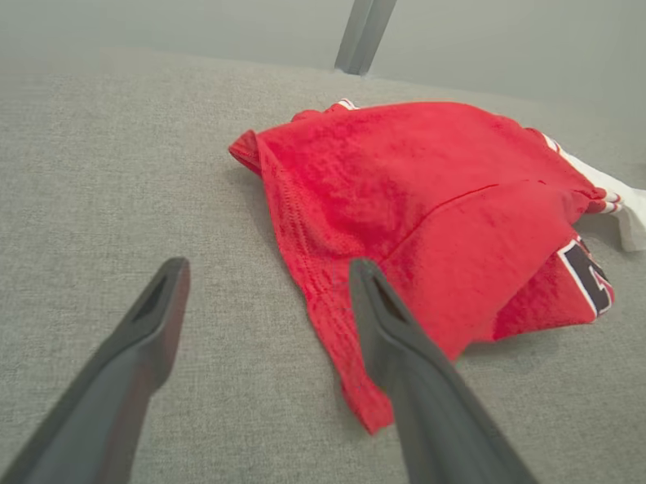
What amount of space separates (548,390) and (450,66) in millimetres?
742

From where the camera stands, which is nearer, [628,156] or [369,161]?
[369,161]

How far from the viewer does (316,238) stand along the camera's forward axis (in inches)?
9.54

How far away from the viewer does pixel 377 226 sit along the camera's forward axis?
0.792 feet

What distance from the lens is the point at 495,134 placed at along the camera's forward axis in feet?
0.971

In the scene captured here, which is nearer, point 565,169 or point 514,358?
point 514,358

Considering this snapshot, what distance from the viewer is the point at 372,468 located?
196 millimetres

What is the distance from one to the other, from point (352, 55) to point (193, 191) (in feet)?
2.004

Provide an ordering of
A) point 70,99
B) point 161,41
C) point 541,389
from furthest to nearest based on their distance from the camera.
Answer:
point 161,41 → point 70,99 → point 541,389

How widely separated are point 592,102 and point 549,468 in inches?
39.78

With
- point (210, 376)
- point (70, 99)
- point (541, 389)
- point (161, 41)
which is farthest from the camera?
point (161, 41)

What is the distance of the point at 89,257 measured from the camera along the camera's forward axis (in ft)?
0.679

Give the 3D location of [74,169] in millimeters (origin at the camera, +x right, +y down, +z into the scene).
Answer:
(-165, -50, 244)

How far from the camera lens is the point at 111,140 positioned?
0.888 ft

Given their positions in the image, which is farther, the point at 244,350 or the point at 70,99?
the point at 70,99

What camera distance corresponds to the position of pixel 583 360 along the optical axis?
27.6 cm

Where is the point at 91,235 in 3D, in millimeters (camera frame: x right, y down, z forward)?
(-135, -4, 216)

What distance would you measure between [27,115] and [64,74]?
0.070 meters

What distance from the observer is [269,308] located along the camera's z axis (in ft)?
0.736

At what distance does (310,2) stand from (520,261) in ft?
2.048

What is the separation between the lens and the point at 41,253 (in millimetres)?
199

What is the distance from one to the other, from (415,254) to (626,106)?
3.618 ft

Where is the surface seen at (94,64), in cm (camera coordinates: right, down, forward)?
(-20.9, -16.5, 33.9)
